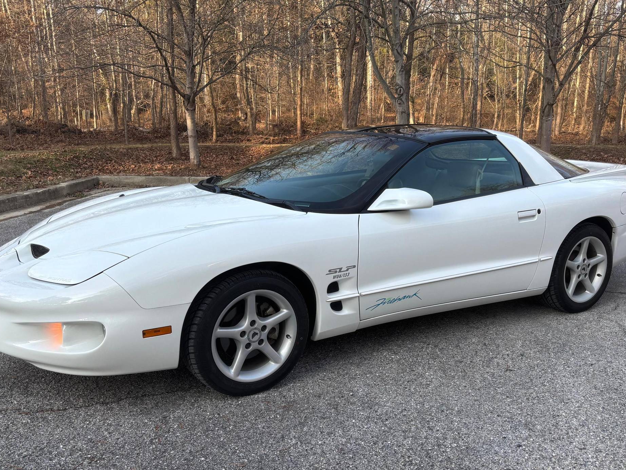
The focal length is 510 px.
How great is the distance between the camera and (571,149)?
15864 millimetres

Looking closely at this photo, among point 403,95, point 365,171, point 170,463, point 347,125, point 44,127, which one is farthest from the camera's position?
point 44,127

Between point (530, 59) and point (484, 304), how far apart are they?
22.1 metres

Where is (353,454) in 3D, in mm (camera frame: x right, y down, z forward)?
(178, 955, 2218)

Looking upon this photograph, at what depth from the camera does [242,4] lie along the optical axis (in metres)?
13.1

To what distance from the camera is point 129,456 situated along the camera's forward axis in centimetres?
219

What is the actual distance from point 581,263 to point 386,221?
1.79 m

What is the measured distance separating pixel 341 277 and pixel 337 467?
102 centimetres

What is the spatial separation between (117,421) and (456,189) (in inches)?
94.5

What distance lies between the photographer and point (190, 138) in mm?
13609

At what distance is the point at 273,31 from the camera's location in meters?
13.5

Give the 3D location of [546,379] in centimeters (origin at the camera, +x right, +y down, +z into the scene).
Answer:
(131, 81, 286)

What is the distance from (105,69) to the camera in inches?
742

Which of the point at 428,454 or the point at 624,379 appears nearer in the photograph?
the point at 428,454

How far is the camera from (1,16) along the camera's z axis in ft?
75.6

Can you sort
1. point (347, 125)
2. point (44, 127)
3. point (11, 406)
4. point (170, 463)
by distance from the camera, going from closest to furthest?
point (170, 463)
point (11, 406)
point (347, 125)
point (44, 127)

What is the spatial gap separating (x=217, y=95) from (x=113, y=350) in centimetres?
2973

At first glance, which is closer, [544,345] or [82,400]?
[82,400]

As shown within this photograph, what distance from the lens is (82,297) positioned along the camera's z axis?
7.49 feet

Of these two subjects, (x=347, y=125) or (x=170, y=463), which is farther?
(x=347, y=125)

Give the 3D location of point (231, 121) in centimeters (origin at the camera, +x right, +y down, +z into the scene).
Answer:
(-452, -628, 2809)

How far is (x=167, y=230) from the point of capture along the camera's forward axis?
8.72 ft

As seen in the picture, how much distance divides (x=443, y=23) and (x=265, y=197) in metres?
7.39
